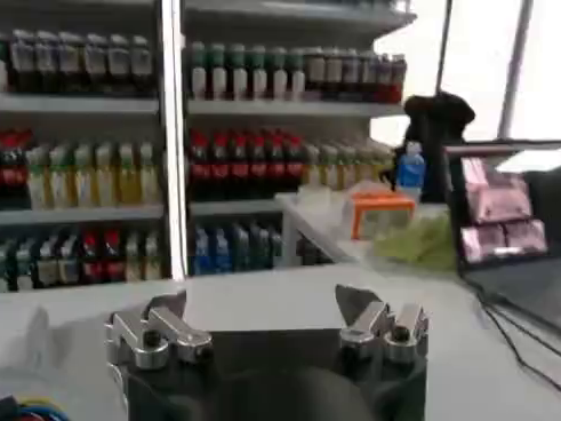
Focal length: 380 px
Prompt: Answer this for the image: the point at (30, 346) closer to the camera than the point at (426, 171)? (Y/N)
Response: Y

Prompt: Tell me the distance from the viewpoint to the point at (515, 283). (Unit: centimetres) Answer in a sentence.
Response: From the lens, the point at (515, 283) is about 65 cm away.

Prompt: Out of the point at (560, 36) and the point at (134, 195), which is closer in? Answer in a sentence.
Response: Comparing the point at (560, 36) and the point at (134, 195), the smaller distance from the camera belongs to the point at (134, 195).

